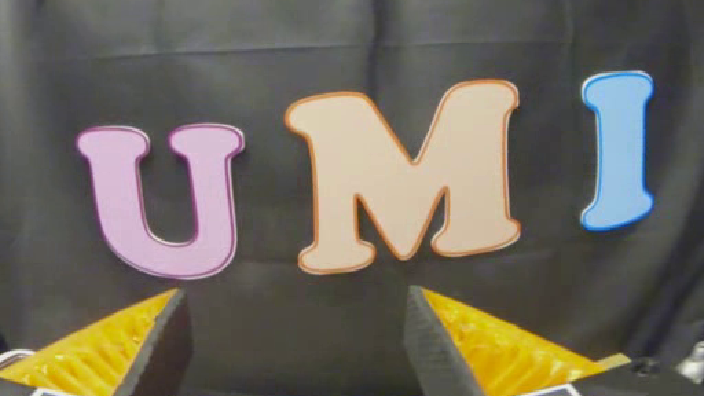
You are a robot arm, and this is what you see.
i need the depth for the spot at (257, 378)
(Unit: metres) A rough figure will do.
roughly 0.74 m

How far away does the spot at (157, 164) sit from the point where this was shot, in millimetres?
roughly 663 mm

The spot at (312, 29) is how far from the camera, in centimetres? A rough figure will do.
roughly 63 cm

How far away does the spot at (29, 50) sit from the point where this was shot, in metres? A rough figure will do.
roughly 0.62 m

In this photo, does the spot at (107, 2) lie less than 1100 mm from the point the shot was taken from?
yes

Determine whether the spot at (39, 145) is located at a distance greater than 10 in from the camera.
yes

